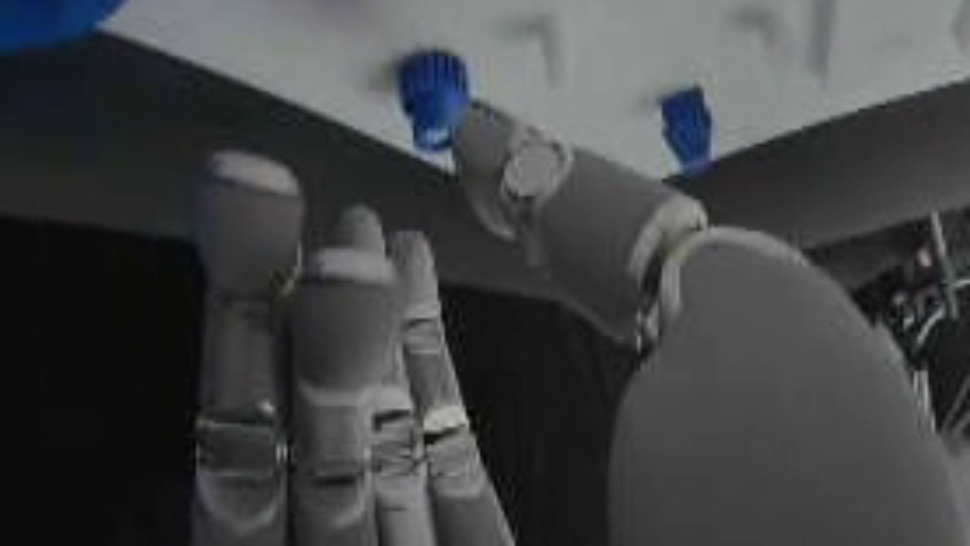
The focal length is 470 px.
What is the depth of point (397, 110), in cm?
15.9
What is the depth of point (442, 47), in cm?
13.2
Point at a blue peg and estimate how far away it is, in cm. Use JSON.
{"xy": [435, 92], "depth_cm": 13.0}
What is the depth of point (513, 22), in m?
0.128
